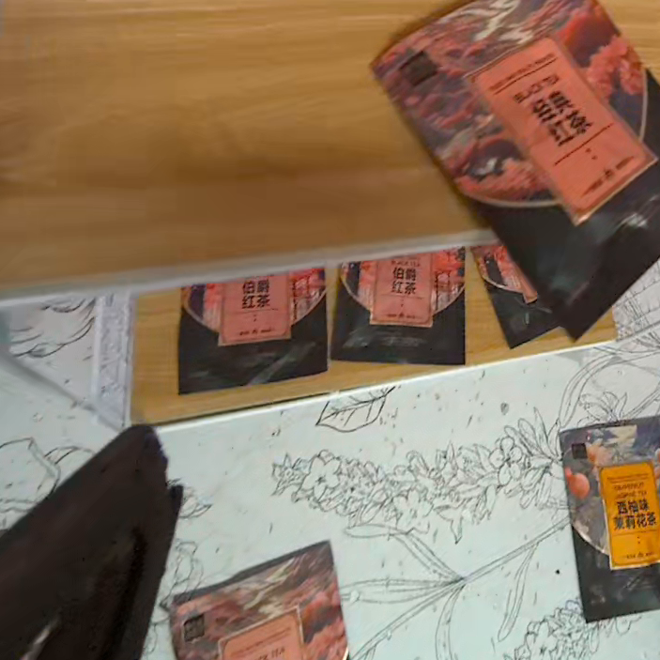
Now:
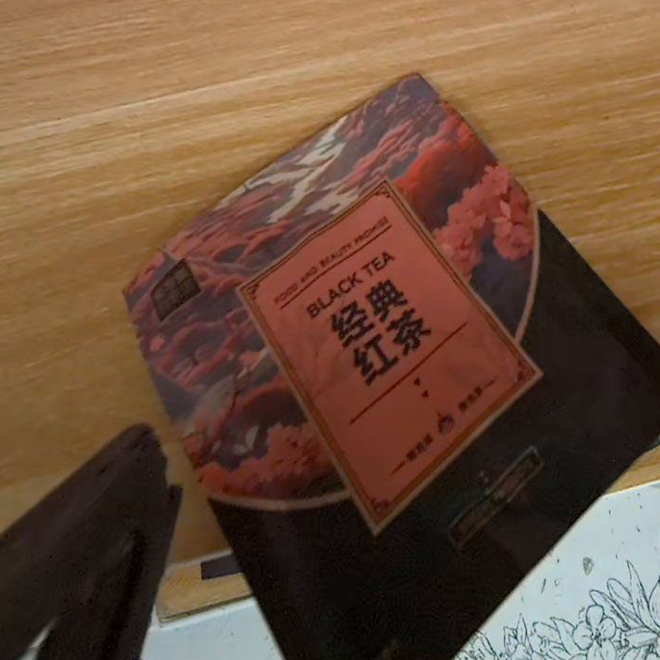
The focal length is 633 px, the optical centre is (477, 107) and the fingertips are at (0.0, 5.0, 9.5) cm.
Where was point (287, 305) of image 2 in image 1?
[499, 93]
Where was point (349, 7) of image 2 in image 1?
out of view
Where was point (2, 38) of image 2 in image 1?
out of view
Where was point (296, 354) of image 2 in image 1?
[512, 121]
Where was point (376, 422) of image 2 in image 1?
[568, 167]
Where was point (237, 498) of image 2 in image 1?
[484, 197]
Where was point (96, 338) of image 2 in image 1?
[355, 93]
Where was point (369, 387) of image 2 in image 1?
[560, 148]
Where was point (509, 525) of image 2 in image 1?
[643, 236]
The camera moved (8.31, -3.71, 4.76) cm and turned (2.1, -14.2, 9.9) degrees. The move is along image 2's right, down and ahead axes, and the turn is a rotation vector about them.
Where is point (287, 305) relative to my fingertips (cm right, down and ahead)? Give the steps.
Same point in image 1: (499, 93)
Lens distortion: small
With the camera's turn undone = (499, 93) rotated by (-2.1, 14.2, -9.9) degrees = (659, 98)
Disparity in x = 659 − 287 = 372 px
Pixels from centre = 659 − 477 = 182 px
Depth = (focal length × move right − pixels from centre × move ahead) / disparity = (633 × 8.31 − 182 × 4.76) / 372 = (5260.23 − 866.32) / 372 = 4393.91 / 372 = 11.8 cm
Right of the camera ≈ -3.5 cm
Down from the camera ≈ 3.5 cm
Offset = (right, down, depth) − fingertips = (-3.5, 3.5, 11.8) − (0.0, 5.0, 9.5) = (-3.5, -1.5, 2.3) cm
Would closing now pinch that exact spot? no
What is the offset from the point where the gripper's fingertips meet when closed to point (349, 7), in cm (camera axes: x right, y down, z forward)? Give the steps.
Same point in image 1: out of view, so can't triangulate
Depth by eye ≈ 16.1 cm
Right of the camera ≈ -3.2 cm
Down from the camera ≈ -2.4 cm
Offset = (right, down, depth) − fingertips = (-3.2, -2.4, 16.1) − (0.0, 5.0, 9.5) = (-3.2, -7.4, 6.6) cm
Would closing now pinch that exact spot? no
